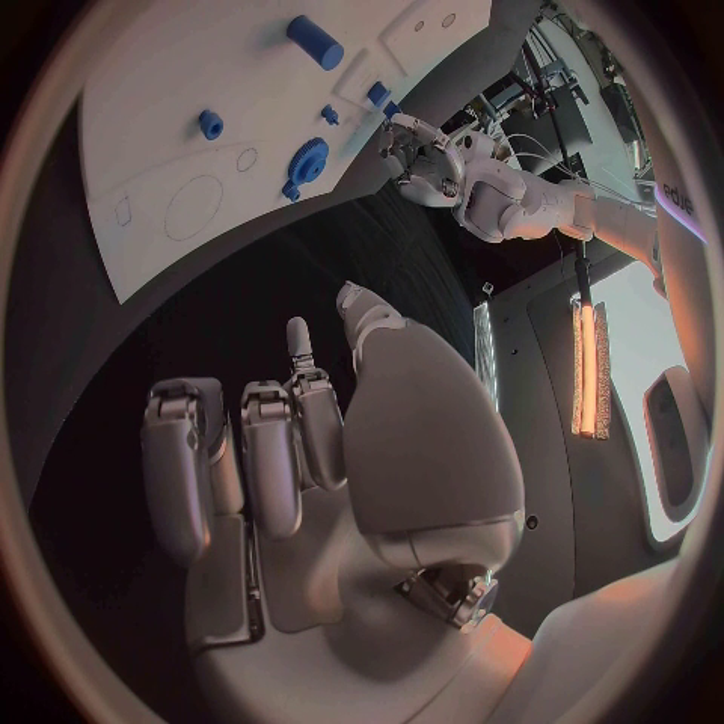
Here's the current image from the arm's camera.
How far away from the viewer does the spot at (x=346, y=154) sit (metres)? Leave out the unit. 0.289
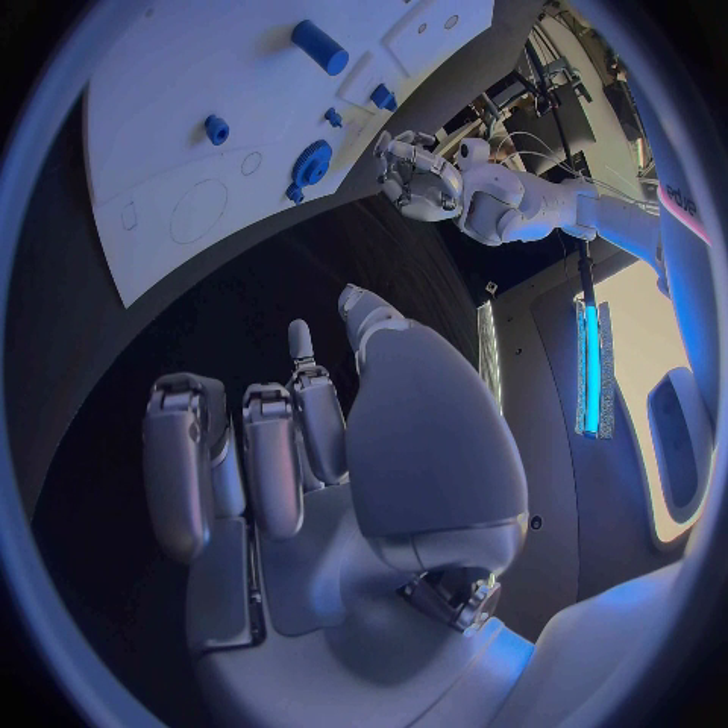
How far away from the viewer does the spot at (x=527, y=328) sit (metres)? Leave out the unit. 1.704
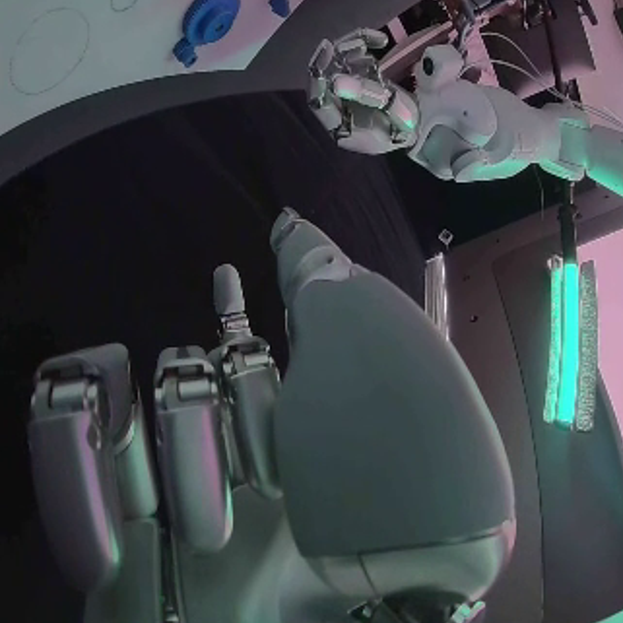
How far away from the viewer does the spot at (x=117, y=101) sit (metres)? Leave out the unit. 0.219
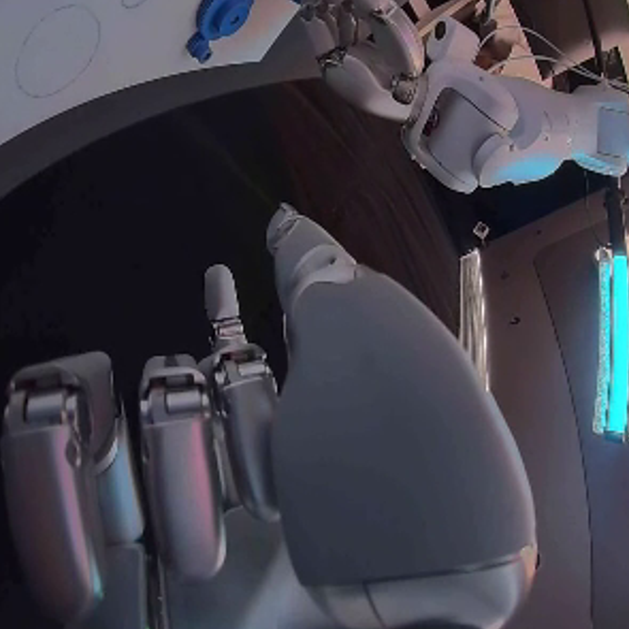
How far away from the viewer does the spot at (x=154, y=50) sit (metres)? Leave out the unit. 0.197
